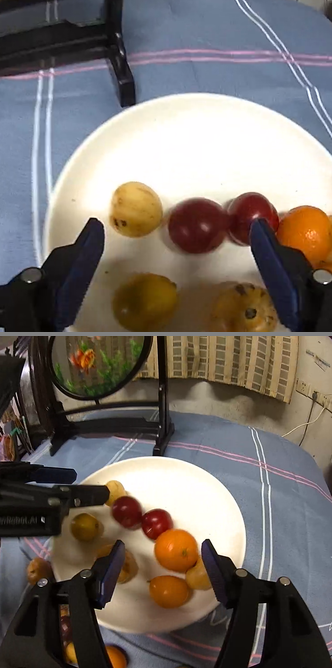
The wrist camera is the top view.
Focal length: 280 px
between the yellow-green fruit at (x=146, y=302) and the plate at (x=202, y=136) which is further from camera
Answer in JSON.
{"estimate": "plate"}
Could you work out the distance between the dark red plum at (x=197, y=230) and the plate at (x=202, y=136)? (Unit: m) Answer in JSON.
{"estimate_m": 0.101}
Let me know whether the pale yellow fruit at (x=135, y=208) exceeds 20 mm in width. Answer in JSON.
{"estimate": true}
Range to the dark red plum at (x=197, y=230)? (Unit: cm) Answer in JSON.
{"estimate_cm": 16.7}
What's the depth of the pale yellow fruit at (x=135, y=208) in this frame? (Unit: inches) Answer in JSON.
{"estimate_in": 7.1}
